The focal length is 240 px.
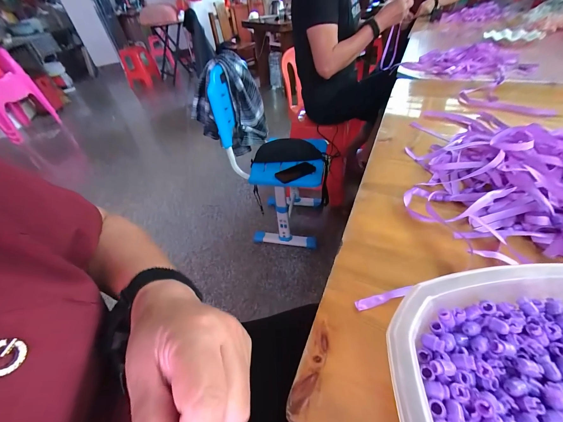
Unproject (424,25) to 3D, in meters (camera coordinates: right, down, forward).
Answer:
(0.985, -1.278, 1.679)

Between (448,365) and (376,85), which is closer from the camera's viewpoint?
(448,365)

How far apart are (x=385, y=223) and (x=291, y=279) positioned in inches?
34.86

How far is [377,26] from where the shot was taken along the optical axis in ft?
2.796

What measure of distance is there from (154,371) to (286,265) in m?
1.068

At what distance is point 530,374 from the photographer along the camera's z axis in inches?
5.63

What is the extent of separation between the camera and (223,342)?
0.456ft

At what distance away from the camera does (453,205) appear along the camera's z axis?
322 mm

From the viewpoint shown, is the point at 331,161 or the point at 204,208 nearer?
the point at 331,161

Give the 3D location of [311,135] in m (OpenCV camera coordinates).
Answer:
(0.155, -0.385, 1.247)

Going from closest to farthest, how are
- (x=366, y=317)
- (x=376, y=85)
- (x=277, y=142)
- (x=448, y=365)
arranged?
1. (x=448, y=365)
2. (x=366, y=317)
3. (x=277, y=142)
4. (x=376, y=85)

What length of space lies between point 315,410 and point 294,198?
50.92 inches

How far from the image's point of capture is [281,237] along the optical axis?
1240 mm

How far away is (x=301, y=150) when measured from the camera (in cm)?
109.9

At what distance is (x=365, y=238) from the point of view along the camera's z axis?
29.5 cm

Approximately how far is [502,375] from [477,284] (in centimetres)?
5.2

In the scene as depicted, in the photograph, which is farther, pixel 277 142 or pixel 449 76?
pixel 277 142

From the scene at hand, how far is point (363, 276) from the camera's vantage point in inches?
10.15

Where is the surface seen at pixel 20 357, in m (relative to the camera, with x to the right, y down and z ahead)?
(-0.160, 0.090, 0.149)

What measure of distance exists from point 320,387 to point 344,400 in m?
0.019

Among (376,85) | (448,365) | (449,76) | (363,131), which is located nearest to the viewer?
(448,365)

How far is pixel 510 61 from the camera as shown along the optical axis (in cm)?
72.4

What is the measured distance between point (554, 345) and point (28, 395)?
1.061 ft
